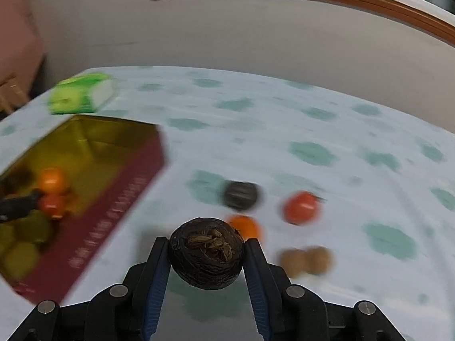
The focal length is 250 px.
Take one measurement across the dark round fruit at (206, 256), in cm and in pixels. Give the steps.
Actual span ≈ 3.5 cm
Endpoints: (206, 217), (206, 290)
Span in the image = 290 - 217 = 73 px
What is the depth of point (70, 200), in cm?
27.0
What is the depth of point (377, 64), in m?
0.661
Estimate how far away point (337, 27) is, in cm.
66.8
